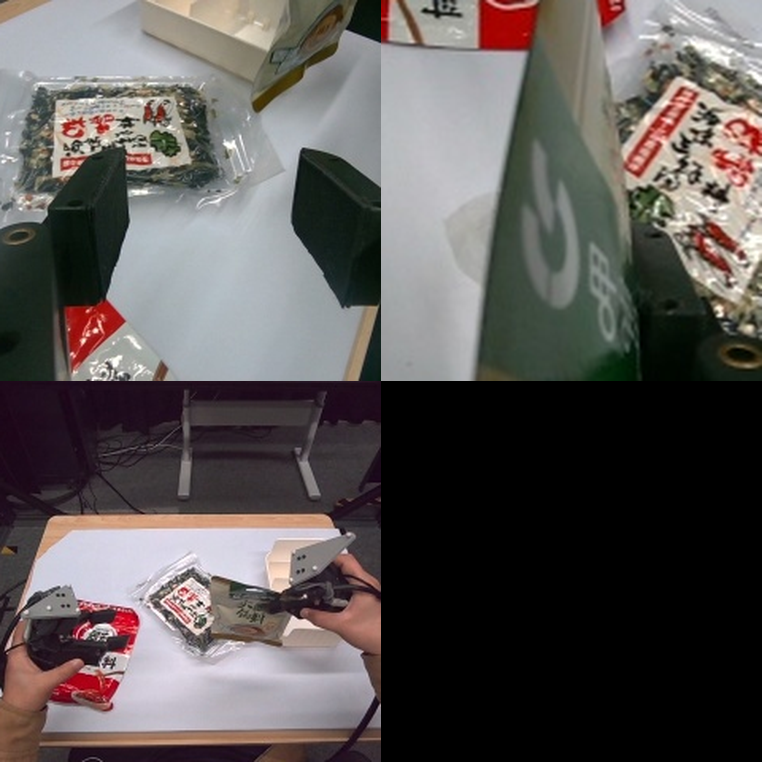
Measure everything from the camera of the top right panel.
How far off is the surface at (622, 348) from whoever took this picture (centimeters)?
7.2 cm
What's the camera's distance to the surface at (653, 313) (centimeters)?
8.1 cm
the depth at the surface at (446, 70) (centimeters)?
36.5 cm
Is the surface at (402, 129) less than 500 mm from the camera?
yes
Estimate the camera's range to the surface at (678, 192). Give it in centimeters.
31.7 cm
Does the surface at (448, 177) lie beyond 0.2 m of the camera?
yes
